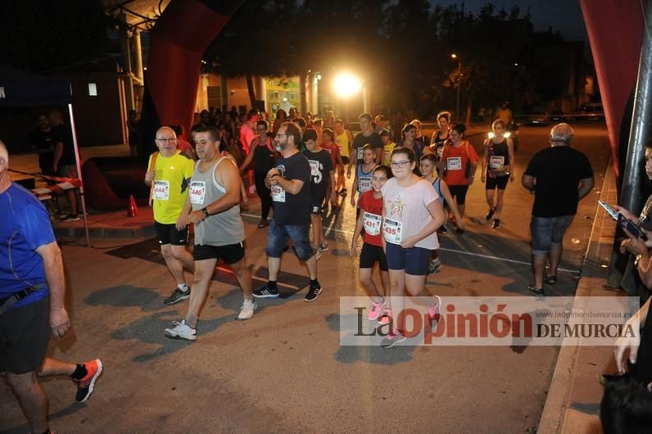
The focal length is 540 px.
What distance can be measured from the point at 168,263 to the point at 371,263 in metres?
2.35

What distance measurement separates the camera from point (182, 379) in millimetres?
4422

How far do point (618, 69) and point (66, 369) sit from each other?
653cm

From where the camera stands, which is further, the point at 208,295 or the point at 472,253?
the point at 472,253

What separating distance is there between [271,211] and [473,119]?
5314cm

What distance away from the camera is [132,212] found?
33.3 feet

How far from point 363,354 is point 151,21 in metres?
16.2

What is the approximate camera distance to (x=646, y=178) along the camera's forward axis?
5.63m

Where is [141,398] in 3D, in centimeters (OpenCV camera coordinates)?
(-143, 140, 415)

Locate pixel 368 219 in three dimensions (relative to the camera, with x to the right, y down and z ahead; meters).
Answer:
(0.42, 0.02, 5.29)

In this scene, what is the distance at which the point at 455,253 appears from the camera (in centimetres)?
797

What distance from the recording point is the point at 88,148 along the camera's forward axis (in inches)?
984

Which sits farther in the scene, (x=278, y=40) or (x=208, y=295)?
(x=278, y=40)

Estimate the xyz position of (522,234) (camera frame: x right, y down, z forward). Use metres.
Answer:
(3.30, 0.30, 9.01)

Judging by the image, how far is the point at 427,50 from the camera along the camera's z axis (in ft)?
124

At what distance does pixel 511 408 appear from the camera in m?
3.95

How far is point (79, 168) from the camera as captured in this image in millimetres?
8742

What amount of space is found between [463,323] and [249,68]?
2371cm

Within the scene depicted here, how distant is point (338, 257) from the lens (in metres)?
7.82

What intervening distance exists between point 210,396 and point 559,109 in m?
70.1

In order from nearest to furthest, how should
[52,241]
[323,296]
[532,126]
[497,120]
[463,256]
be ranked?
[52,241] < [323,296] < [463,256] < [497,120] < [532,126]

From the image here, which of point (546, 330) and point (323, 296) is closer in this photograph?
point (546, 330)

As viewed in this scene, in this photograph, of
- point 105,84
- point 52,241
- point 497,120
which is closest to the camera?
point 52,241
